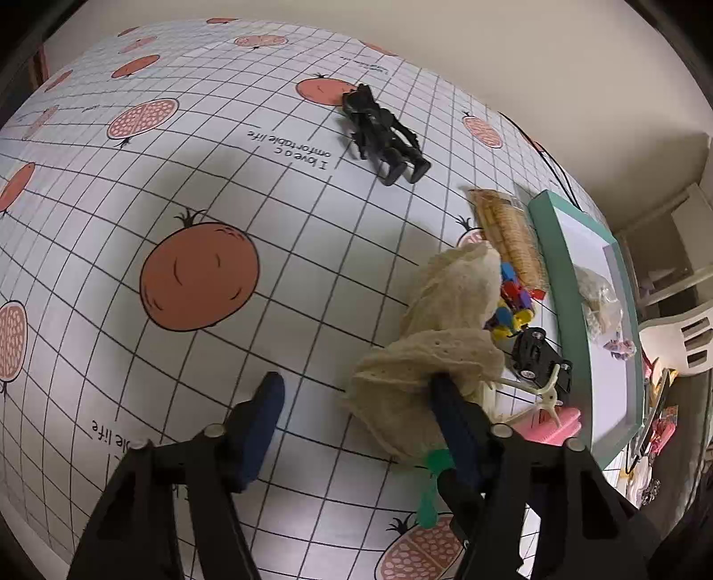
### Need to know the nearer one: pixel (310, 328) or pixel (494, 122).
Pretty sure it's pixel (310, 328).

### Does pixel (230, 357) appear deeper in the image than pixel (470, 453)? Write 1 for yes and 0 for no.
1

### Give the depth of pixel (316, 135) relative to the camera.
The camera is 7.0 inches from pixel (316, 135).

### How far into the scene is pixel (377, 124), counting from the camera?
Around 6.7 inches.

